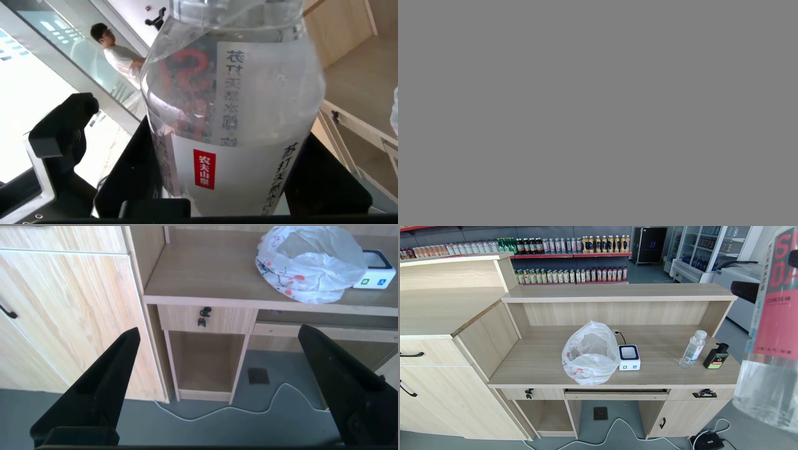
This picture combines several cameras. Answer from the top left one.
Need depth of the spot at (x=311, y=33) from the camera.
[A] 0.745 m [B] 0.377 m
[A]

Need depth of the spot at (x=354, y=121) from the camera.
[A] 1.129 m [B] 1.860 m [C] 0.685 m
[C]

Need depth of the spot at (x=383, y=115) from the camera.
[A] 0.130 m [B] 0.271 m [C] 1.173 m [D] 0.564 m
[D]

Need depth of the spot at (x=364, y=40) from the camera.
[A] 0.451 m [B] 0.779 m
[B]

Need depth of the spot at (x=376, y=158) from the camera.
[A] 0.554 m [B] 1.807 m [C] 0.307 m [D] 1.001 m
[D]

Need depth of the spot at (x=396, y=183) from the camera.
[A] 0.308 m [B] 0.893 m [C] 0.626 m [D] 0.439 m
[B]

